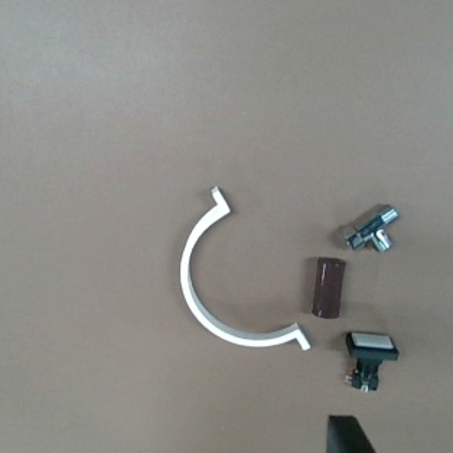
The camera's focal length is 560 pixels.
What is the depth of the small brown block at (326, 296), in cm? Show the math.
True span ~ 6.5 cm
Opposite edges: (324, 318), (332, 258)
Span in the image = sqrt((332 - 324)**2 + (318 - 258)**2) = 61 px
Depth = focal length * true span / span in the image = 560 * 6.5 / 61 = 59.7 cm
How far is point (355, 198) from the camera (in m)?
0.591
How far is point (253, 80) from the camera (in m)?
0.576
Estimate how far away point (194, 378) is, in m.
0.643
